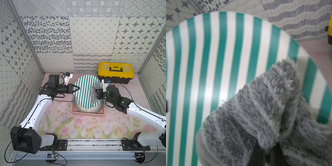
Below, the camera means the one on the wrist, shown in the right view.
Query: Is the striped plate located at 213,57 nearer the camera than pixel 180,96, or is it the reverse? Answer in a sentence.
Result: That would be the striped plate located at 213,57.
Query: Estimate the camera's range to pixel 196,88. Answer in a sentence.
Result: That's 12.9 centimetres.
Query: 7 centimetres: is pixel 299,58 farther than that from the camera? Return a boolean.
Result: True
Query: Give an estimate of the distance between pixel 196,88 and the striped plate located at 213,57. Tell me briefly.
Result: Straight line: 4.3 centimetres.
